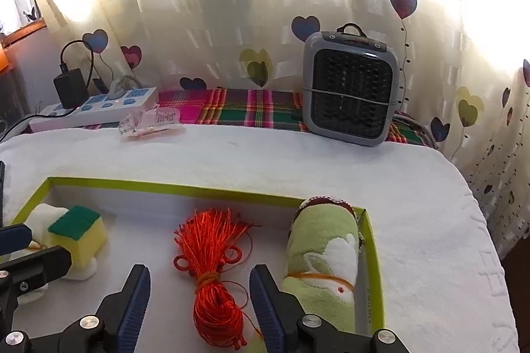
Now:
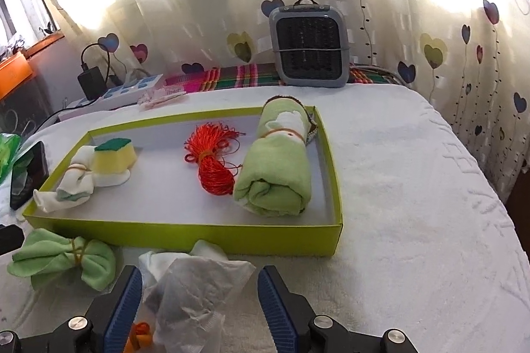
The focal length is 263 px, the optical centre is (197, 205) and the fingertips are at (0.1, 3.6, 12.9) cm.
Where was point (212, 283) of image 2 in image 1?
out of view
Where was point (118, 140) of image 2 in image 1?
[83, 213]
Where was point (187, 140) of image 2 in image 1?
[180, 229]
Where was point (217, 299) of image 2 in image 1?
out of view
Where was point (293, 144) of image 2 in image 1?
[343, 307]
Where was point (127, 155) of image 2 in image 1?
[94, 238]
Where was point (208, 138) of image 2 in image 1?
[212, 244]
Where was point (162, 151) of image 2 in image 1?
[143, 227]
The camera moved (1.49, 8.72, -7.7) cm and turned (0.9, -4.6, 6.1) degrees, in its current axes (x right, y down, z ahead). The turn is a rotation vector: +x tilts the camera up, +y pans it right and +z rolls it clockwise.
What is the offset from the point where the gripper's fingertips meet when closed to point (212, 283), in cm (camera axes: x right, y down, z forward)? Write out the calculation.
Match in image 1: out of view, so can't triangulate
Depth by eye ≈ 11.6 cm
Right of the camera ≈ 0.7 cm
Down from the camera ≈ 3.6 cm
From the fingertips = (right, down, depth) − fingertips = (0.7, 3.6, 11.6) − (0.1, 3.6, 12.9) = (0.6, 0.0, -1.3) cm
Is that point where the fingertips would close? yes
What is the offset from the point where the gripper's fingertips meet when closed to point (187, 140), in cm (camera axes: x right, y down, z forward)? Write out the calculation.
Match in image 1: (180, 229)
Lens distortion: small
Without the rotation = (180, 229) rotated by (-0.9, 4.6, -6.1) degrees = (204, 234)
Parallax in y = 234 − 140 = 94 px
Pixels from centre = 234 − 205 = 29 px
Depth = (focal length × move down − pixels from centre × move ahead) / parallax = (263 × 8.72 − 29 × (-7.7)) / 94 = (2293.36 − (-223.3)) / 94 = 2516.66 / 94 = 26.8 cm
Right of the camera = (x − centre x) × depth / focal length = (187 − 197) × 26.8 / 263 = -1.0 cm
Down from the camera = (y − centre y) × depth / focal length = (140 − 205) × 26.8 / 263 = -6.6 cm
From the fingertips = (right, down, depth) − fingertips = (-1.0, -6.6, 26.8) − (0.1, 3.6, 12.9) = (-1.1, -10.2, 13.9) cm
Is that point where the fingertips would close? no
